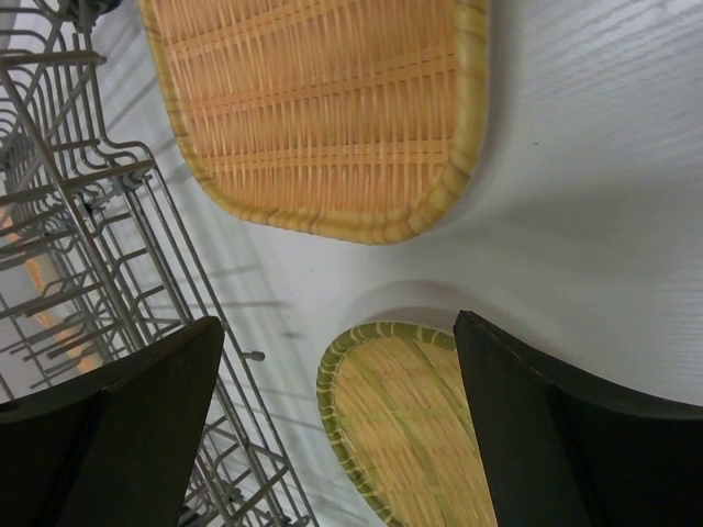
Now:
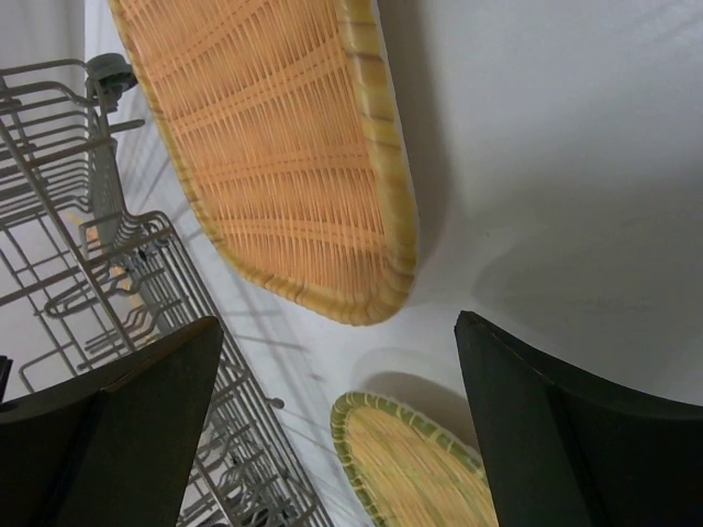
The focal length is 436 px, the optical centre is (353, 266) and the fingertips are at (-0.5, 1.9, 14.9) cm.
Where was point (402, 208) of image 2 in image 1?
[478, 102]
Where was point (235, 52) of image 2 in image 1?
out of view
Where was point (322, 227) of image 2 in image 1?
[351, 150]
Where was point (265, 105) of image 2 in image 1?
[298, 26]
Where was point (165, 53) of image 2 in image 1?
out of view
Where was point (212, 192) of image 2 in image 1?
[206, 127]
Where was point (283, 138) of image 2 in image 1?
[316, 61]
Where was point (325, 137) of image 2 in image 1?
[376, 52]
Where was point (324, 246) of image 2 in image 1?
[351, 169]
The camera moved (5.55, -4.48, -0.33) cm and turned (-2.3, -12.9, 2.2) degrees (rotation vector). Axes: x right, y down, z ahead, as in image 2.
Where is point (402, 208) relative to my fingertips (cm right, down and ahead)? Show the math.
Match in image 1: (478, 102)
Lens distortion: small
Without the rotation = (478, 102) rotated by (2.3, 12.9, -2.2) degrees = (589, 57)
Shift in x = 589 − 402 = 187 px
Pixels from centre = 589 − 353 = 236 px
Depth = (focal length × move right − pixels from centre × move ahead) ÷ shift = (436 × 5.55 − 236 × (-0.33)) ÷ 187 = (2419.8 − (-77.88)) ÷ 187 = 2497.68 ÷ 187 = 13.4 cm
Right of the camera = (x − centre x) × depth ÷ focal length = (402 − 353) × 13.4 ÷ 436 = 1.5 cm
Down from the camera = (y − centre y) × depth ÷ focal length = (208 − 266) × 13.4 ÷ 436 = -1.8 cm
From the fingertips = (right, down, depth) − fingertips = (1.5, -1.8, 13.4) − (-0.5, 1.9, 14.9) = (2.0, -3.7, -1.5) cm
Would the fingertips close on that exact spot? no
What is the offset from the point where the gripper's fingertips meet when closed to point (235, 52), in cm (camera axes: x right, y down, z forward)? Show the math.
Match in image 1: out of view, so can't triangulate
Depth ≈ 19.5 cm
Right of the camera = (x − centre x) × depth ÷ focal length = (235 − 353) × 19.5 ÷ 436 = -5.3 cm
Down from the camera = (y − centre y) × depth ÷ focal length = (52 − 266) × 19.5 ÷ 436 = -9.6 cm
From the fingertips = (right, down, depth) − fingertips = (-5.3, -9.6, 19.5) − (-0.5, 1.9, 14.9) = (-4.8, -11.5, 4.6) cm
Would the fingertips close on that exact spot? no
